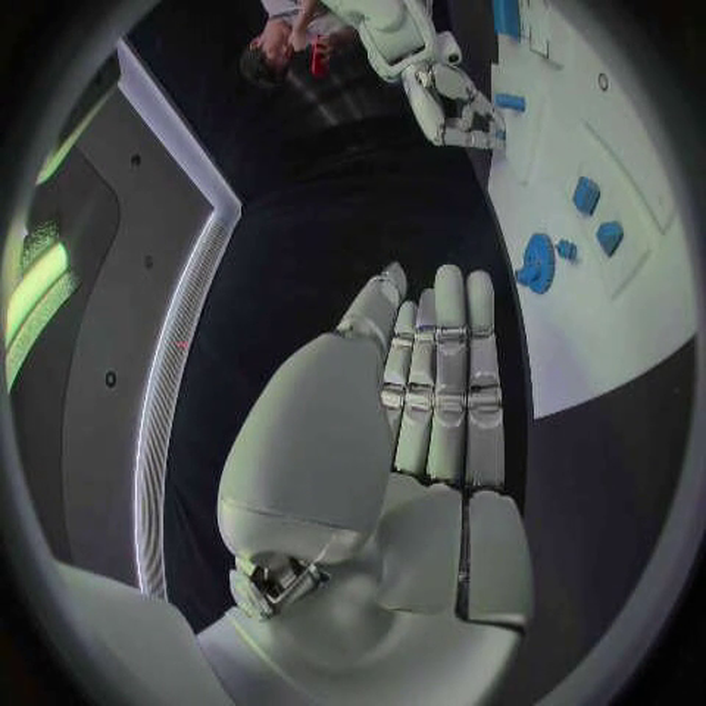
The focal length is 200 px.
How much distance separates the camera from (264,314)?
1.023 m

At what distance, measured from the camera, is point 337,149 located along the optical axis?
113.2 centimetres

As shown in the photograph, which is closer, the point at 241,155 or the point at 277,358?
the point at 277,358

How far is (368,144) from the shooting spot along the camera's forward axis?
3.457ft

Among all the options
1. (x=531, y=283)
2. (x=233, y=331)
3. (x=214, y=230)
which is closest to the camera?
(x=531, y=283)

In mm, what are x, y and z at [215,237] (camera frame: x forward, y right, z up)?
(1500, -1291, 867)

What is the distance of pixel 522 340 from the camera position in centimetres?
24.7

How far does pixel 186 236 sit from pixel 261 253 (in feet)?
3.089

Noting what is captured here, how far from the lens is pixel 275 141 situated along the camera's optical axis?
1.152 meters

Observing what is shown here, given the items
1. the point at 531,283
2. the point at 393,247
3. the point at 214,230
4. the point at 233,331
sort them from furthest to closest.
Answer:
the point at 214,230 → the point at 233,331 → the point at 393,247 → the point at 531,283

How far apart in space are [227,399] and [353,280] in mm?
853

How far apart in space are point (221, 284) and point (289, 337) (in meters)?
0.969

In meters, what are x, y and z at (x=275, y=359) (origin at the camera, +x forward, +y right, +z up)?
(0.901, -0.365, -0.022)

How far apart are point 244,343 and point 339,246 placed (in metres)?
0.659

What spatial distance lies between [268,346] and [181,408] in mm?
1023

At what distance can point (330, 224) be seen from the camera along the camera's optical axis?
994 mm

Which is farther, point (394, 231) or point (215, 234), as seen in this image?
point (215, 234)

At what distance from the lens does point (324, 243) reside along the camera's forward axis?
0.969 meters

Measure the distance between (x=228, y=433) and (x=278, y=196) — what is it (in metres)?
1.425

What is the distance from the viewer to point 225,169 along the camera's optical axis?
53.98 inches

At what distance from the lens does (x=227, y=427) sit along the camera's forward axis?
36.93 inches

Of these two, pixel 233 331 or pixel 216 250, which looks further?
pixel 216 250

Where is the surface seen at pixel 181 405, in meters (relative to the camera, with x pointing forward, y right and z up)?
(1.217, -1.348, -0.323)
